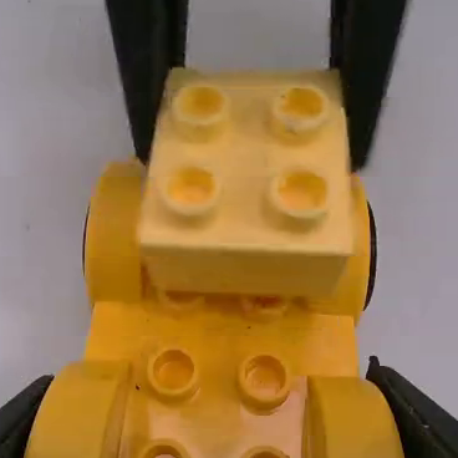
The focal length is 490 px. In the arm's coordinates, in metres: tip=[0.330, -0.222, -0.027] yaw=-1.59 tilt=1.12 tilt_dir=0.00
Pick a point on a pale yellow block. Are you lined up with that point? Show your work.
Pale yellow block: pixel (245, 217)
Going straight down, the gripper lands at: (213, 397)
Offset right in the picture: about 0.008 m
Offset up in the picture: about 0.015 m
Picture right, in the arm's axes = (cos(yaw), sin(yaw)) = (cos(-1.59), sin(-1.59)) = (-0.019, -1.000)
Picture up, in the arm's axes = (-sin(yaw), cos(yaw)) = (1.000, -0.019)
Move = offset right * picture right + offset up * picture up = 0.008 * (-0.019, -1.000) + 0.015 * (1.000, -0.019) = (0.015, -0.008) m
Target = tip + move = (0.330, -0.222) + (0.015, -0.008) = (0.345, -0.230) m
Distance to move = sqrt(0.015^2 + (-0.008)^2) = 0.017 m
Lined up (within 0.02 m)? 0.017 < 0.02, so yes
